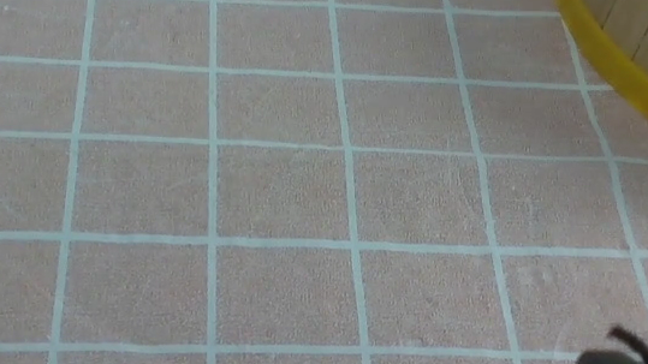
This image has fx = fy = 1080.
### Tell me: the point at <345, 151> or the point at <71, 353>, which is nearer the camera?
The point at <71, 353>.

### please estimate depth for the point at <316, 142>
Around 0.389 m.

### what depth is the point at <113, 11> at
Around 0.417 m.

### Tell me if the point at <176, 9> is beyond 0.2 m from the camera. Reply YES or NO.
YES.

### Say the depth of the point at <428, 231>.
Around 0.373 m.

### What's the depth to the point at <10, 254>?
Around 0.346 m.

